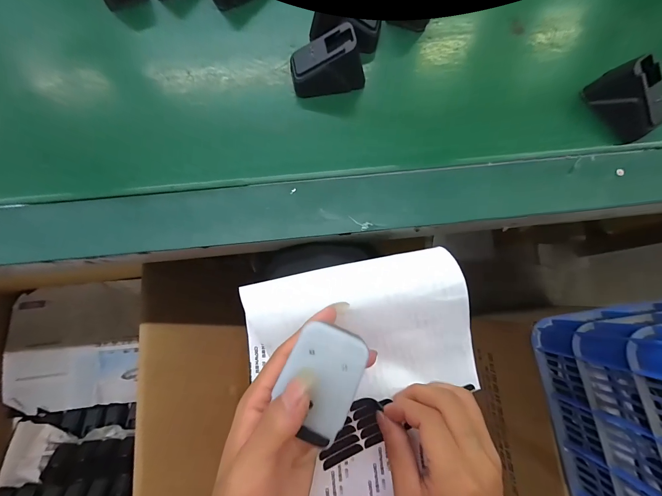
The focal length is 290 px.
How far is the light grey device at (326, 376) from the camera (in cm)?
17.2
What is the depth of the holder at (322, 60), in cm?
27.3
